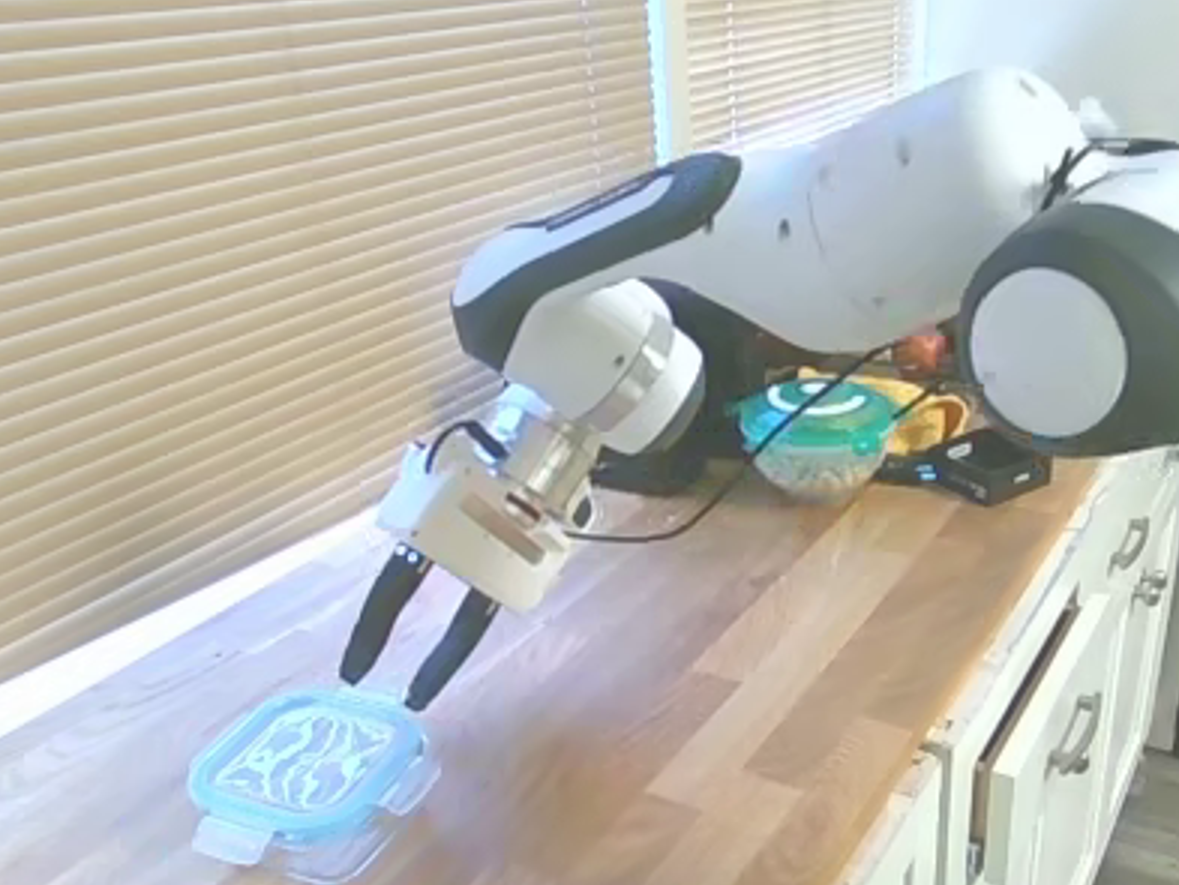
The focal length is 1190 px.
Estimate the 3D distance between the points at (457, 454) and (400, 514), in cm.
5.5
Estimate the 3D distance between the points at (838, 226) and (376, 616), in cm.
42.3
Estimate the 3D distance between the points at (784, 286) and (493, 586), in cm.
37.2
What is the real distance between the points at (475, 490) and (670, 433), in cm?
14.2
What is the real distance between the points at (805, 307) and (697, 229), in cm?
7.1
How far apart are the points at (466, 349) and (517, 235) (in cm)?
7.8
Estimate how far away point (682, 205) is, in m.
0.63
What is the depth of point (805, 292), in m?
0.61
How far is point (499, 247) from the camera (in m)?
0.74
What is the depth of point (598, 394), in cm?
76.6
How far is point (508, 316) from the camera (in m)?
0.72
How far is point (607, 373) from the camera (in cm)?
76.0
